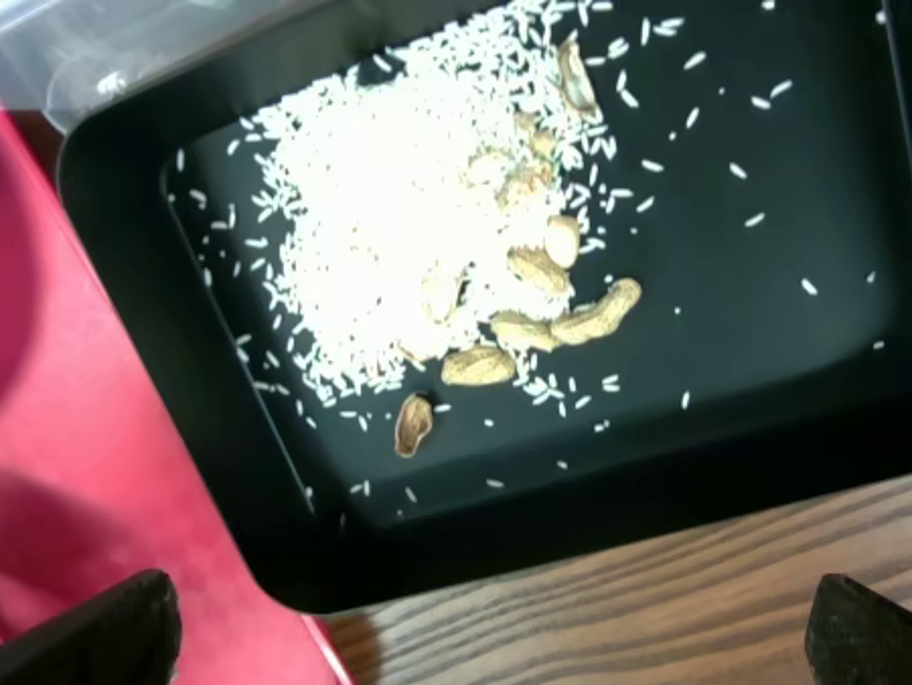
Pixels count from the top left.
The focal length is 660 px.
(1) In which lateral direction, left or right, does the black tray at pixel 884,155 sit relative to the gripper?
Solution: right
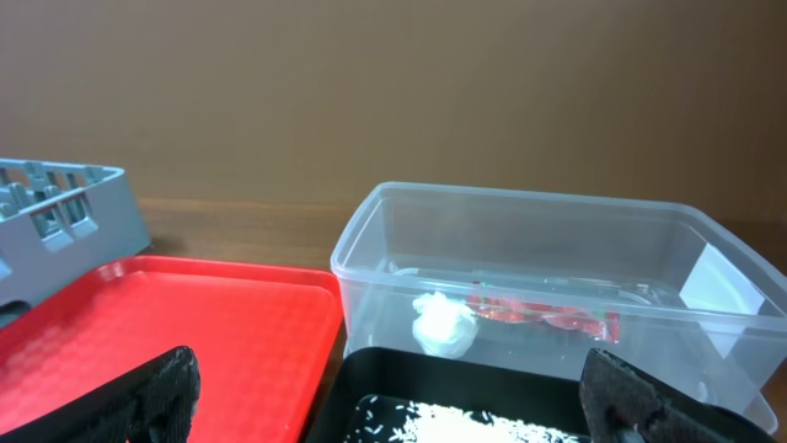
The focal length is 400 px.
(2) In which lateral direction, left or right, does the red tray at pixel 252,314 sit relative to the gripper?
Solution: left
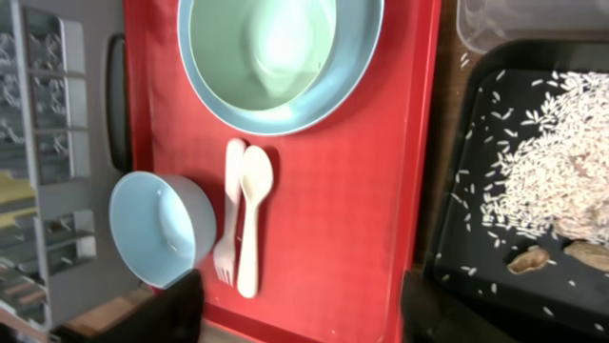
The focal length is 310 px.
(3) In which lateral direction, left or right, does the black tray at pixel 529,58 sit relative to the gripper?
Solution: right
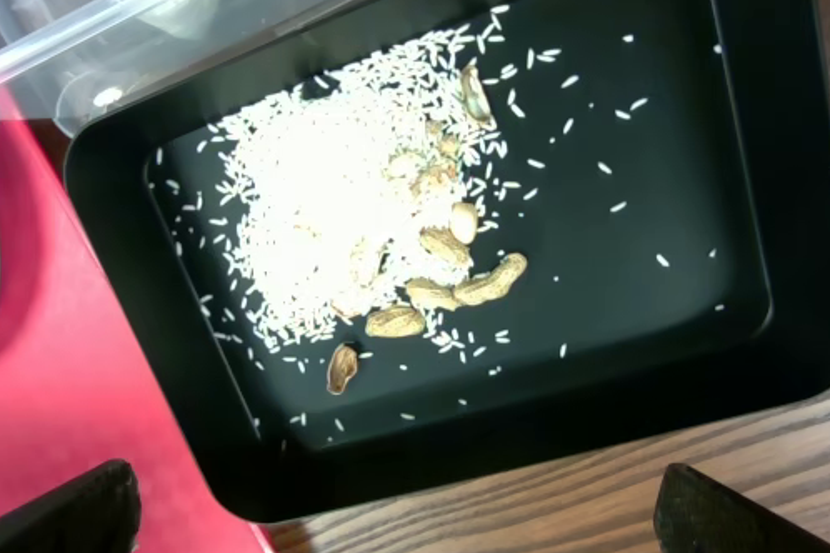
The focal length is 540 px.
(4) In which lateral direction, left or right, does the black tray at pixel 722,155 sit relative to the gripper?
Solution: right
